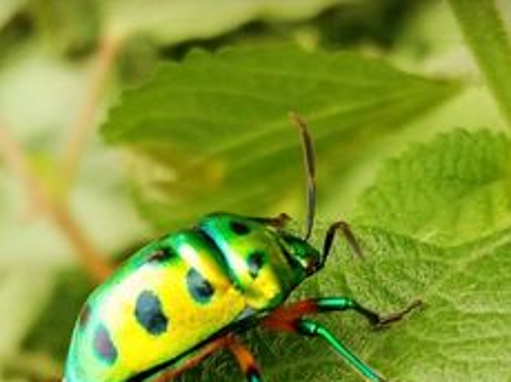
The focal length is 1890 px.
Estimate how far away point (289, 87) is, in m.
0.10
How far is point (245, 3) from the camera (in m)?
0.13
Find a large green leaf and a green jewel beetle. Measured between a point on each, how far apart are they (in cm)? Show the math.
Large green leaf: pixel (254, 129), depth: about 10.5 cm
Green jewel beetle: pixel (201, 323), depth: about 8.7 cm
Difference across the image: about 1.1 cm
Depth difference = 10.5 - 8.7 = 1.8 cm
Straight-line distance = sqrt(difference across the image^2 + depth difference^2) = sqrt(1.1^2 + 1.8^2) = 2.1 cm
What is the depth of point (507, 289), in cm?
8.0
